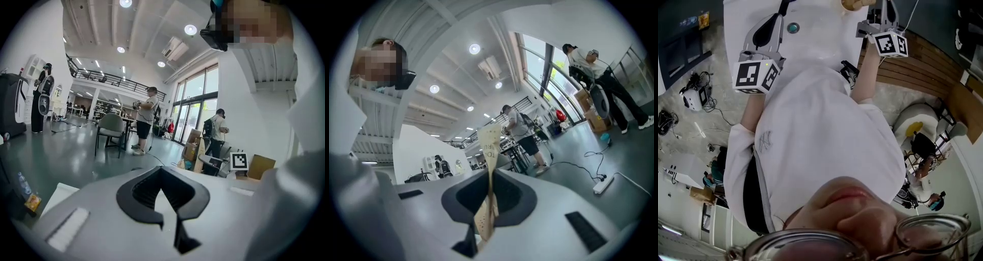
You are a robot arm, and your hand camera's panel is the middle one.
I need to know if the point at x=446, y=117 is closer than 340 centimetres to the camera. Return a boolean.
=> False
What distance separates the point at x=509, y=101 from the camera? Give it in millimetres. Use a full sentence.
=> The depth of the point at x=509, y=101 is 6397 millimetres.
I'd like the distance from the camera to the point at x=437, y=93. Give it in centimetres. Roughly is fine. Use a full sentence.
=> Seen from the camera, the point at x=437, y=93 lies at a depth of 470 centimetres.
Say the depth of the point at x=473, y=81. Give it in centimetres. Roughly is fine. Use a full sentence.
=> From the lens, the point at x=473, y=81 is about 515 centimetres away.
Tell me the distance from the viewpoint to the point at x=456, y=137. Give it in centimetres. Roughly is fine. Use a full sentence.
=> The camera sees the point at x=456, y=137 at a depth of 872 centimetres.
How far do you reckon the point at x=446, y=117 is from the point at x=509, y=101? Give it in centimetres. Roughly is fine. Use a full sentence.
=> distance from the point at x=446, y=117 to the point at x=509, y=101 is roughly 624 centimetres
